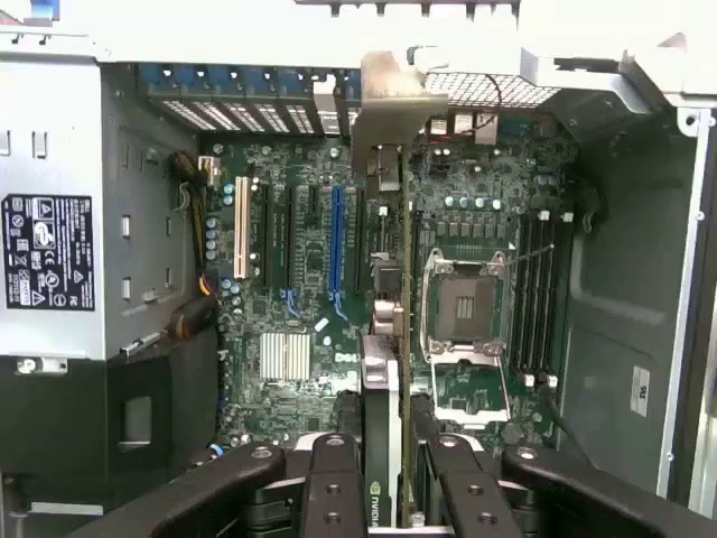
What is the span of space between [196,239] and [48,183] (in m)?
0.144

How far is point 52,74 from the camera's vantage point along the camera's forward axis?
0.766ft

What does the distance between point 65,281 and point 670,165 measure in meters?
0.356

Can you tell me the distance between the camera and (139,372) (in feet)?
0.878

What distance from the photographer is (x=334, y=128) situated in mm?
351

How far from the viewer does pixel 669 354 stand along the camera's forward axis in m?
0.252

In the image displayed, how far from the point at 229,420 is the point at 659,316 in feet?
1.137

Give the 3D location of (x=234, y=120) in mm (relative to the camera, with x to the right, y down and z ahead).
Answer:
(-92, -116, 331)

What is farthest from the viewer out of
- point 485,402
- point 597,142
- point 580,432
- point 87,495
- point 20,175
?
point 485,402

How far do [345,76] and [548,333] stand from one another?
0.915 feet

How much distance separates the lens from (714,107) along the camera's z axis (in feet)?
0.765

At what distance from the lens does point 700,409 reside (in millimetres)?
247

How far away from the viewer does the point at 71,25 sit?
0.229 meters

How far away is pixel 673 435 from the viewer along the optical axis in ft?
0.827

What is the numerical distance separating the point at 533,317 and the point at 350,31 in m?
0.283

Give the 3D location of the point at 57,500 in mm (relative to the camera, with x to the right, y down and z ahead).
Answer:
(-177, 134, 258)

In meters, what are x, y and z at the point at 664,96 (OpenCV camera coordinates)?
(0.165, -0.095, 0.235)

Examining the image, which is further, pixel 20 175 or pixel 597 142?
pixel 597 142

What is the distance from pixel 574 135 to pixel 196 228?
0.310m

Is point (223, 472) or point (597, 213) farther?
point (597, 213)

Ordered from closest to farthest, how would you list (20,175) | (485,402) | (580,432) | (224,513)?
(224,513)
(20,175)
(580,432)
(485,402)

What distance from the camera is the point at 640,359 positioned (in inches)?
11.13

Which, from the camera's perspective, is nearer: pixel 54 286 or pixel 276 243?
pixel 54 286
